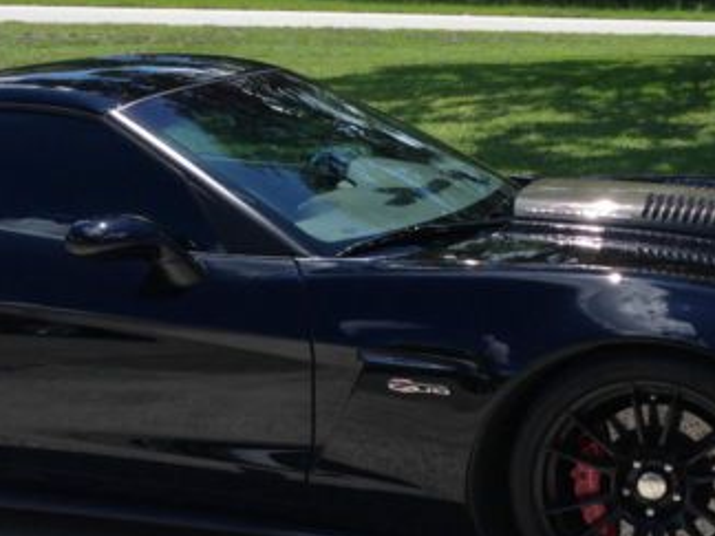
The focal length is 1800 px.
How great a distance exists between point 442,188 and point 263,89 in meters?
0.65

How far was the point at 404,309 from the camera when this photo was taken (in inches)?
176

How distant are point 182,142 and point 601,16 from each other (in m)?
23.8

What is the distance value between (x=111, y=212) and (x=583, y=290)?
133 centimetres

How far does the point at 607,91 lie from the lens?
14351 mm

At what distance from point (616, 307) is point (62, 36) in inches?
689

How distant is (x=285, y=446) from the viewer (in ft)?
15.0

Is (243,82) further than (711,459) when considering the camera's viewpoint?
Yes

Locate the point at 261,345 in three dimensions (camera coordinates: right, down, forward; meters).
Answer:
(-0.24, 0.20, 4.56)

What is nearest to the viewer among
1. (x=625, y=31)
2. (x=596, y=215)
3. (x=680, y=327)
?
(x=680, y=327)

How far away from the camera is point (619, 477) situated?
4.29 meters

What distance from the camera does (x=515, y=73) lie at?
52.9ft

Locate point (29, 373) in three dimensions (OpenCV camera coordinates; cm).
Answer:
(-88, 29, 484)

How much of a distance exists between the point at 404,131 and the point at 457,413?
5.28 ft

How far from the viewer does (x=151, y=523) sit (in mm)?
4836

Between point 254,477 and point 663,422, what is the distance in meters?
1.08

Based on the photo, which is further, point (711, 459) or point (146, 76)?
point (146, 76)

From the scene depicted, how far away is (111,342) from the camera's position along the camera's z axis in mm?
4735

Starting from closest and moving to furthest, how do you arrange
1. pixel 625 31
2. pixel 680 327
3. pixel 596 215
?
1. pixel 680 327
2. pixel 596 215
3. pixel 625 31

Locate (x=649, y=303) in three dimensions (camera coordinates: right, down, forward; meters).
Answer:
(0.69, 0.08, 4.26)

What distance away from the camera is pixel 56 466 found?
4.87 metres

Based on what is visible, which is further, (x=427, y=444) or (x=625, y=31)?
(x=625, y=31)

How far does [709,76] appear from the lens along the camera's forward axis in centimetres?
1528
